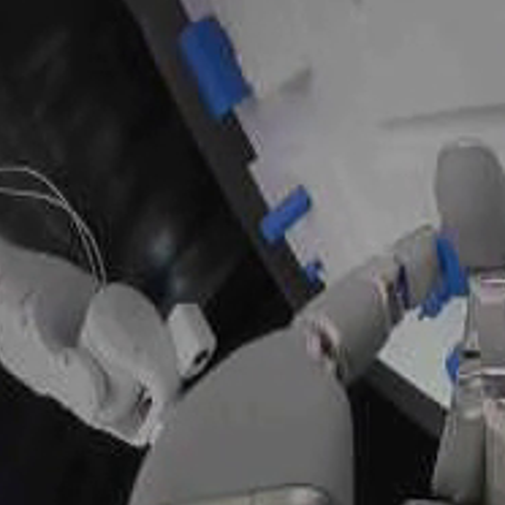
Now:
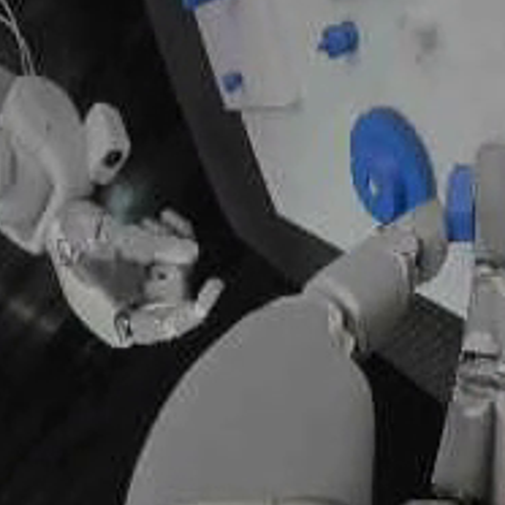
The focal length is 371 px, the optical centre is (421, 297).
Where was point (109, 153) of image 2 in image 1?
[198, 353]
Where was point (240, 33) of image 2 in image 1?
[316, 234]
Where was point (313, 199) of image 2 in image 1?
[402, 360]
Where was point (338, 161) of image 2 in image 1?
[430, 353]
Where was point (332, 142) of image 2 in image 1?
[424, 340]
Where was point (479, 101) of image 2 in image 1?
out of view
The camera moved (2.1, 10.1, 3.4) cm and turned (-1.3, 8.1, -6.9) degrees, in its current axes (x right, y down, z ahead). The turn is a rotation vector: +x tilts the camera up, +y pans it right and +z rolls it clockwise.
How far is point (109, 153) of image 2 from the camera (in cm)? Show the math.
Same point in image 1: (198, 353)
Lens distortion: too large to triangulate
Depth by eye ≈ 24.3 cm
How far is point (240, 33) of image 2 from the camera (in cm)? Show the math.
Same point in image 1: (316, 234)
Lens distortion: too large to triangulate
Depth by eye ≈ 23.3 cm
